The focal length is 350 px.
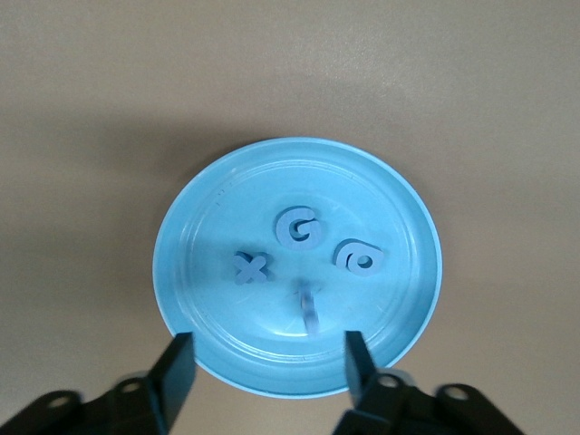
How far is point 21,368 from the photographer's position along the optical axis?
0.284 metres

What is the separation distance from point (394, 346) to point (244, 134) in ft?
0.617

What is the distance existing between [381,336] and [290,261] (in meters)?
0.091

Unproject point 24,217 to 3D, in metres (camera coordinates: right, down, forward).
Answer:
(-0.191, -0.001, 0.247)

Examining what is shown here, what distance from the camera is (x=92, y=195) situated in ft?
0.798

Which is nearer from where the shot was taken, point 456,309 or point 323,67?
point 323,67

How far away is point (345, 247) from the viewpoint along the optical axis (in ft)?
0.807

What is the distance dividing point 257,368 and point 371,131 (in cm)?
19.5

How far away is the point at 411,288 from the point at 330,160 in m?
0.111

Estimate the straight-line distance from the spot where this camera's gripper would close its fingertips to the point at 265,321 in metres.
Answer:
0.108

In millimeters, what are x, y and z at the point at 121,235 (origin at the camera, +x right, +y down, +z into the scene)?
(-123, 12, 252)

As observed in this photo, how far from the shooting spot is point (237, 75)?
22.3 centimetres

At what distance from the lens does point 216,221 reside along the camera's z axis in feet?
0.797

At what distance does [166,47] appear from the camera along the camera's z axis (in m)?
0.217

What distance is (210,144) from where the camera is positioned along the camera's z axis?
0.235 m

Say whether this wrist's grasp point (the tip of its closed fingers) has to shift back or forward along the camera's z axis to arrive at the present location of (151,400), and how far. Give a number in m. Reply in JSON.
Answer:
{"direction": "back", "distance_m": 0.058}

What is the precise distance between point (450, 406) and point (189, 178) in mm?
201

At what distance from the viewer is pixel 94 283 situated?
26.3 cm

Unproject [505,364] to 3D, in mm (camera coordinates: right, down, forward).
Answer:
(178, 122, 291)

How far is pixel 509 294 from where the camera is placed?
271mm

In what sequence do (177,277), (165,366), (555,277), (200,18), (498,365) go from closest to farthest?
(165,366) → (200,18) → (177,277) → (555,277) → (498,365)

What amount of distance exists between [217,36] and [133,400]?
0.201 m

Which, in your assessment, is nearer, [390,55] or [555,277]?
[390,55]

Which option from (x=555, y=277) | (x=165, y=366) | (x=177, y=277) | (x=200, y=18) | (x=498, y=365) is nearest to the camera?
(x=165, y=366)

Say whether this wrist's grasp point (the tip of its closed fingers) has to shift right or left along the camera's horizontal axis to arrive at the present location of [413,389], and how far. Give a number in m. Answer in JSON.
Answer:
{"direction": "right", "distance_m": 0.051}

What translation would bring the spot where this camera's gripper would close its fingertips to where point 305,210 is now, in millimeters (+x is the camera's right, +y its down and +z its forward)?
(20, -65, 77)

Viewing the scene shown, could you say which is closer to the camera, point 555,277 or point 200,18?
point 200,18
